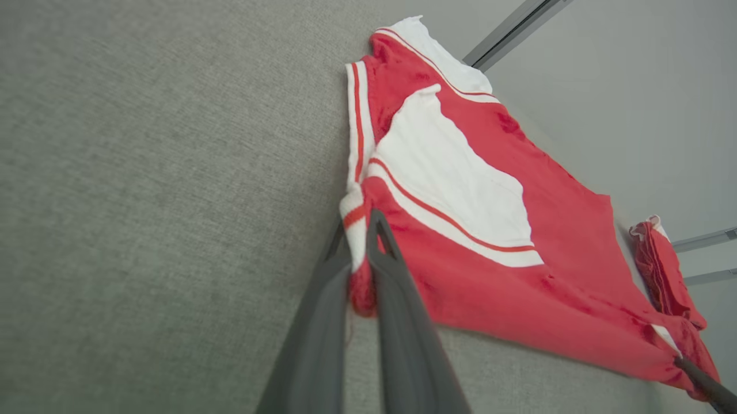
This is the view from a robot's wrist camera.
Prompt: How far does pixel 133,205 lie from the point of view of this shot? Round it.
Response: 10 centimetres

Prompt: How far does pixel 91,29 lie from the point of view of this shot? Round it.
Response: 12 centimetres

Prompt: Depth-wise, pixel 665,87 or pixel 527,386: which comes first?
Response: pixel 527,386

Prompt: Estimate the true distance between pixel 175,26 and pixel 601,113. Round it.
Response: 90 centimetres

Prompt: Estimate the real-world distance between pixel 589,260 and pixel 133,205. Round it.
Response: 37 centimetres

